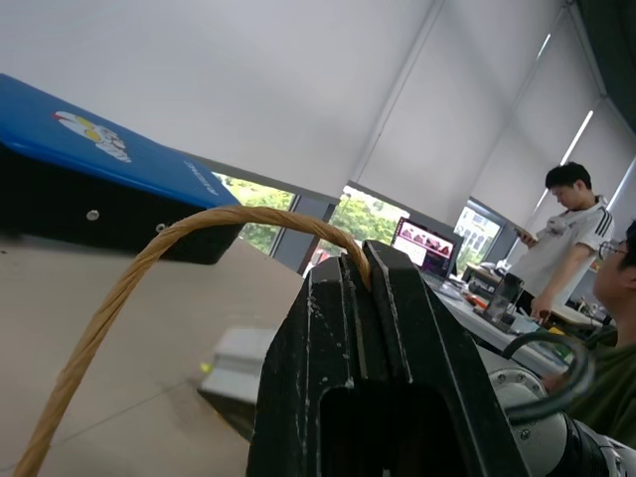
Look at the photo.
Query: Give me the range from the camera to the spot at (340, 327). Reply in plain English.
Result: Roughly 6.3 centimeters.
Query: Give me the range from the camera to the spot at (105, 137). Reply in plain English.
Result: Roughly 47.3 centimeters.
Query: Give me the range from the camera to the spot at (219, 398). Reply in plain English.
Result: Roughly 33.3 centimeters.
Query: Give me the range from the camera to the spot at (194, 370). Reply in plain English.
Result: Roughly 35.9 centimeters.
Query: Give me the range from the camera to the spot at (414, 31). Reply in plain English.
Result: Roughly 135.3 centimeters.
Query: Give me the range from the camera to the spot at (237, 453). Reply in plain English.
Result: Roughly 29.0 centimeters.
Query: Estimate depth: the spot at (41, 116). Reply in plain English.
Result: Approximately 40.8 centimeters.
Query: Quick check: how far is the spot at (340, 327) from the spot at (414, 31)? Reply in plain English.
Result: 151.9 centimeters or so.
